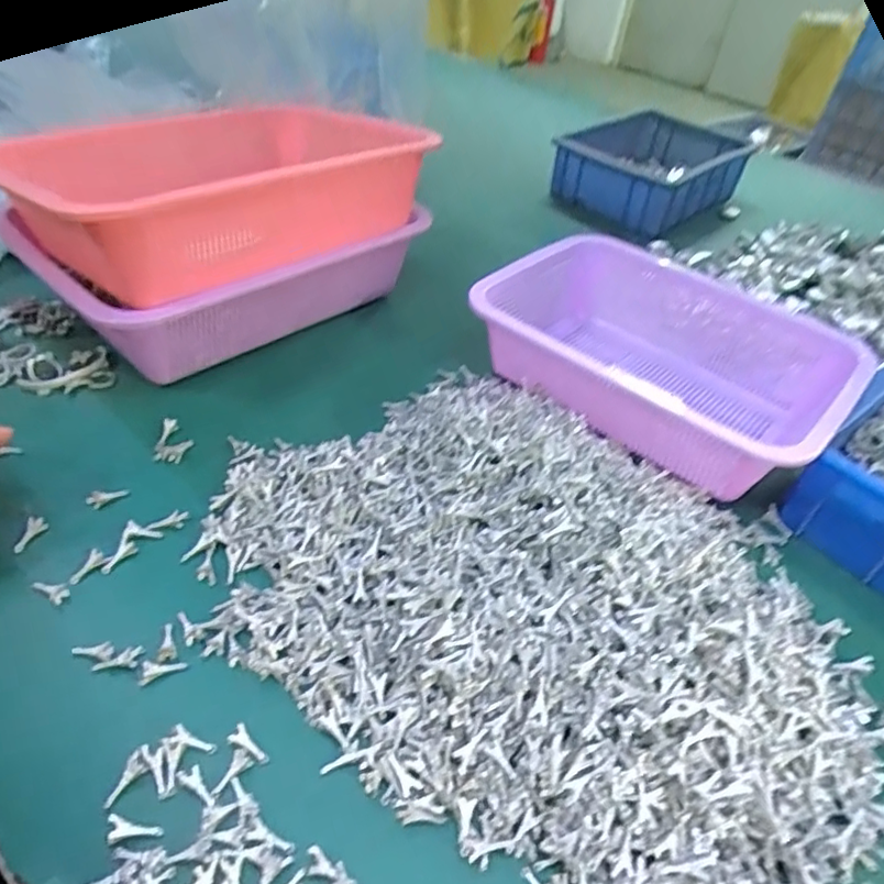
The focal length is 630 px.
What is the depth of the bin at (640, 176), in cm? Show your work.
Edges: (553, 141), (730, 198)
True span ≈ 24.7 cm
Apparent span = √((730 − 553)² + (198 − 141)²) = 186 px
Distance = focal length × true span ÷ apparent span = 630 × 24.7 ÷ 186 = 83.7 cm
